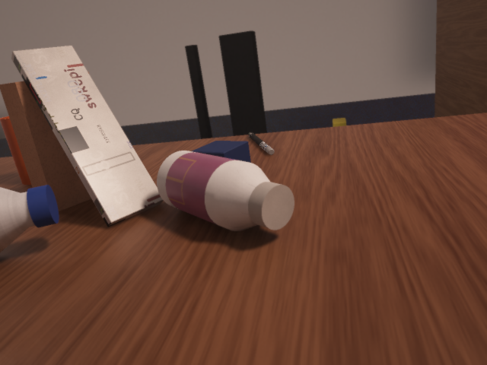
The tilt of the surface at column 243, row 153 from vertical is 0 degrees.
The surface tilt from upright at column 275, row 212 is 0 degrees.
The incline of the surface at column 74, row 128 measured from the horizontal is 55 degrees.
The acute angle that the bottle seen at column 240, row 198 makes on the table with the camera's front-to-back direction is 38 degrees.
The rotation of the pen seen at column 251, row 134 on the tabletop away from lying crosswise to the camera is 79 degrees.
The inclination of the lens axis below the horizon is 19 degrees.
